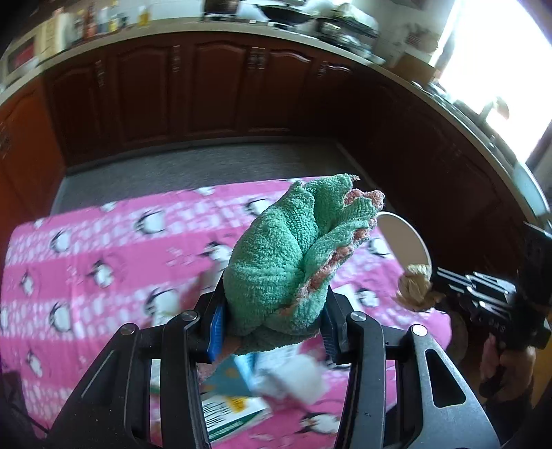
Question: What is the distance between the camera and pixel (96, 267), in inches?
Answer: 9.4 inches

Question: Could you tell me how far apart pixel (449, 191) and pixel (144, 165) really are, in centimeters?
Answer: 176.6 centimeters

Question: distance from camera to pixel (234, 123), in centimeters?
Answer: 119.4 centimeters

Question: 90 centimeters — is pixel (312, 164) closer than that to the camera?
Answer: No

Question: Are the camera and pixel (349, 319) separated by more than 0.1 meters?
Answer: No

